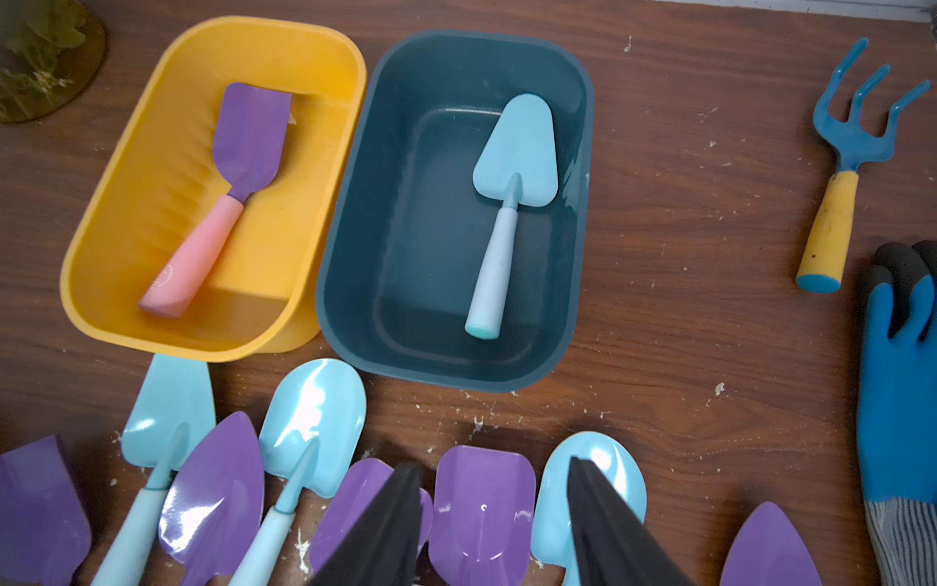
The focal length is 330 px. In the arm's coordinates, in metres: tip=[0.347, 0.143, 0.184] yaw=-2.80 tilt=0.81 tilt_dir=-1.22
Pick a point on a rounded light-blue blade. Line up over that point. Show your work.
Rounded light-blue blade: at (621, 473)
Spot straight below the gripper: (491, 447)
Gap right in the picture ≈ 0.091 m
Gap up in the picture ≈ -0.015 m
Picture right, in the arm's axes = (cos(yaw), sin(yaw)) = (cos(-2.80), sin(-2.80)) = (-0.942, -0.335)
Picture up, in the arm's axes = (-sin(yaw), cos(yaw)) = (0.335, -0.942)
Move = gap right × picture right + gap up × picture up = 0.091 × (-0.942, -0.335) + (-0.015) × (0.335, -0.942) = (-0.091, -0.016) m
New position = tip + move = (0.347, 0.143) + (-0.091, -0.016) = (0.256, 0.127) m
Length of the move = √((-0.091)² + (-0.016)²) = 0.092 m
Lined up already (within 0.02 m)? 0.092 ≥ 0.02, so no
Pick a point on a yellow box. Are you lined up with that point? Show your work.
Yellow box: at (127, 177)
Spot straight below the gripper: (491, 447)
Gap right in the picture ≈ -0.274 m
Gap up in the picture ≈ 0.175 m
Picture right, in the arm's axes = (cos(yaw), sin(yaw)) = (cos(-2.80), sin(-2.80)) = (-0.942, -0.335)
Picture up, in the arm's axes = (-sin(yaw), cos(yaw)) = (0.335, -0.942)
Move = gap right × picture right + gap up × picture up = -0.274 × (-0.942, -0.335) + 0.175 × (0.335, -0.942) = (0.317, -0.073) m
New position = tip + move = (0.347, 0.143) + (0.317, -0.073) = (0.664, 0.070) m
Length of the move = √(0.317² + (-0.073)²) = 0.325 m
Lined up (within 0.02 m)? 0.325 ≥ 0.02, so no
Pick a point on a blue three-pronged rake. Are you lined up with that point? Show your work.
Blue three-pronged rake: at (856, 133)
Spot straight below the gripper: (491, 447)
Gap right in the picture ≈ 0.341 m
Gap up in the picture ≈ 0.254 m
Picture right, in the arm's axes = (cos(yaw), sin(yaw)) = (cos(-2.80), sin(-2.80)) = (-0.942, -0.335)
Picture up, in the arm's axes = (-sin(yaw), cos(yaw)) = (0.335, -0.942)
Move = gap right × picture right + gap up × picture up = 0.341 × (-0.942, -0.335) + 0.254 × (0.335, -0.942) = (-0.236, -0.354) m
New position = tip + move = (0.347, 0.143) + (-0.236, -0.354) = (0.111, -0.211) m
Length of the move = √((-0.236)² + (-0.354)²) = 0.425 m
Lined up (within 0.02 m)? 0.425 ≥ 0.02, so no
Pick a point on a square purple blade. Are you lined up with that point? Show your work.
Square purple blade: at (481, 508)
Spot straight below the gripper: (491, 447)
Gap right in the picture ≈ -0.007 m
Gap up in the picture ≈ -0.037 m
Picture right, in the arm's axes = (cos(yaw), sin(yaw)) = (cos(-2.80), sin(-2.80)) = (-0.942, -0.335)
Picture up, in the arm's axes = (-sin(yaw), cos(yaw)) = (0.335, -0.942)
Move = gap right × picture right + gap up × picture up = -0.007 × (-0.942, -0.335) + (-0.037) × (0.335, -0.942) = (-0.006, 0.037) m
New position = tip + move = (0.347, 0.143) + (-0.006, 0.037) = (0.341, 0.180) m
Length of the move = √((-0.006)² + 0.037²) = 0.037 m
Lined up (within 0.02 m)? 0.037 ≥ 0.02, so no
